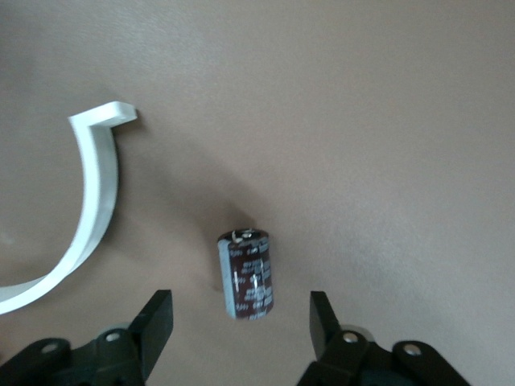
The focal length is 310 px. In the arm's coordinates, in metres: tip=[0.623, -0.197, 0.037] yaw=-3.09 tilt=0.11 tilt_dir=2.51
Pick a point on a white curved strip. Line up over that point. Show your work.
White curved strip: pixel (88, 209)
Spot straight below the gripper: (239, 300)
Offset right in the picture ~ -0.077 m
Offset up in the picture ~ 0.057 m
Picture right, in the arm's axes = (cos(yaw), sin(yaw)) = (cos(-3.09), sin(-3.09)) = (-0.999, -0.052)
Picture up, in the arm's axes = (-sin(yaw), cos(yaw)) = (0.052, -0.999)
Move = offset right * picture right + offset up * picture up = -0.077 * (-0.999, -0.052) + 0.057 * (0.052, -0.999) = (0.080, -0.053) m
Goal = tip + move = (0.623, -0.197) + (0.080, -0.053) = (0.703, -0.250) m
Distance to move = sqrt(0.080**2 + (-0.053)**2) = 0.096 m
Lined up to begin with (within 0.02 m)? 0.096 >= 0.02, so no
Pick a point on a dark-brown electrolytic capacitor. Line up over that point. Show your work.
Dark-brown electrolytic capacitor: pixel (248, 274)
Spot straight below the gripper: (239, 300)
Offset right in the picture ~ 0.006 m
Offset up in the picture ~ 0.016 m
Picture right, in the arm's axes = (cos(yaw), sin(yaw)) = (cos(-3.09), sin(-3.09)) = (-0.999, -0.052)
Picture up, in the arm's axes = (-sin(yaw), cos(yaw)) = (0.052, -0.999)
Move = offset right * picture right + offset up * picture up = 0.006 * (-0.999, -0.052) + 0.016 * (0.052, -0.999) = (-0.005, -0.016) m
Goal = tip + move = (0.623, -0.197) + (-0.005, -0.016) = (0.618, -0.213) m
Distance to move = sqrt((-0.005)**2 + (-0.016)**2) = 0.017 m
Lined up to begin with (within 0.02 m)? 0.017 < 0.02, so yes
